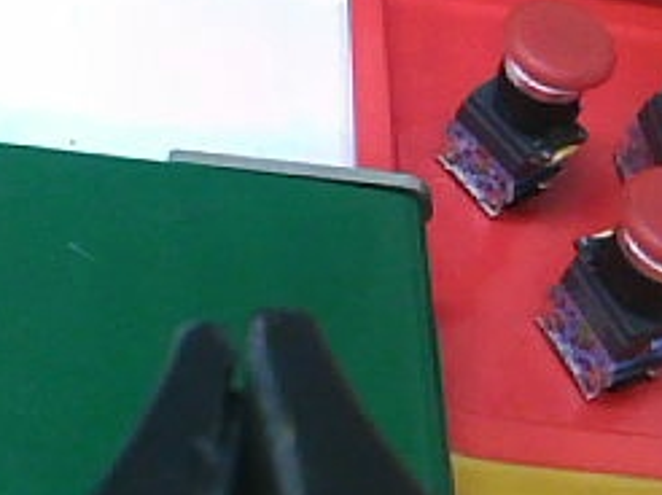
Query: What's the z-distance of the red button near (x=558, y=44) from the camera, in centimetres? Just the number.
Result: 43
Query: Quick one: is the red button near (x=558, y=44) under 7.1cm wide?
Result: Yes
